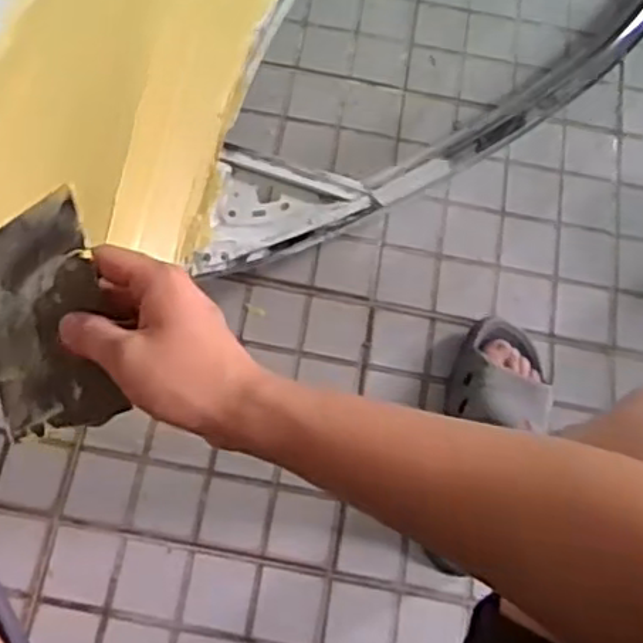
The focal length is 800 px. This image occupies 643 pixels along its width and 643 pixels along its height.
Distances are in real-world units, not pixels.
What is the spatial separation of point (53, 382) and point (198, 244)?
420 millimetres

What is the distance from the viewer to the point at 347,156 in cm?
105.9

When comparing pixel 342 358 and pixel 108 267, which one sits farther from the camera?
pixel 342 358

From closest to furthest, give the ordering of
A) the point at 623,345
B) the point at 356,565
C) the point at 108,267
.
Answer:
the point at 108,267, the point at 356,565, the point at 623,345

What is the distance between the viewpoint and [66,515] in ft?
3.07

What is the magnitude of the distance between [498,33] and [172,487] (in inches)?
29.45

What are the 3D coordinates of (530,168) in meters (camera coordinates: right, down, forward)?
(0.280, -0.210, 1.063)

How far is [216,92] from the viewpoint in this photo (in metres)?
0.89

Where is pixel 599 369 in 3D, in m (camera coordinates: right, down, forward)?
(0.356, 0.054, 1.063)

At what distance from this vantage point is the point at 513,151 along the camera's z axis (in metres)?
1.10

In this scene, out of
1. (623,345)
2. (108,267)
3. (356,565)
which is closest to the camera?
(108,267)

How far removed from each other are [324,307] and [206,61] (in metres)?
0.34

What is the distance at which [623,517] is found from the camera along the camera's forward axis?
0.39 meters

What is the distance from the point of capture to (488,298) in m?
1.04

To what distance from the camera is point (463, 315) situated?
1017 mm

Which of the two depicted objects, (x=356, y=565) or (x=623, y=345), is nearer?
(x=356, y=565)

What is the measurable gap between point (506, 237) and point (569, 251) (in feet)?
0.28

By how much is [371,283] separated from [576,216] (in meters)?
0.31

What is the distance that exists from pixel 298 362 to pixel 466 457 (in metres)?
0.61

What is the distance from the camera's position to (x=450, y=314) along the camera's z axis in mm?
1025

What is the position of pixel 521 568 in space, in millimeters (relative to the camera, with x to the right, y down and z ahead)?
(98, 117, 423)

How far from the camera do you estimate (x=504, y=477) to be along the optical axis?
0.40 m
